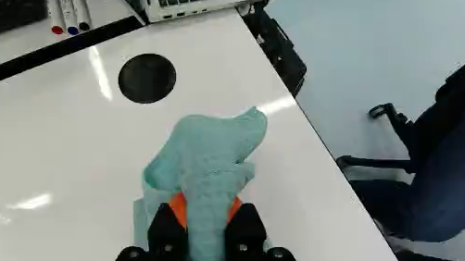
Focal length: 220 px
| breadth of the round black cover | 3.5 inches |
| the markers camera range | 14.1 inches |
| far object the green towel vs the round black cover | the round black cover |
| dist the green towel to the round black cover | 9.8 inches |
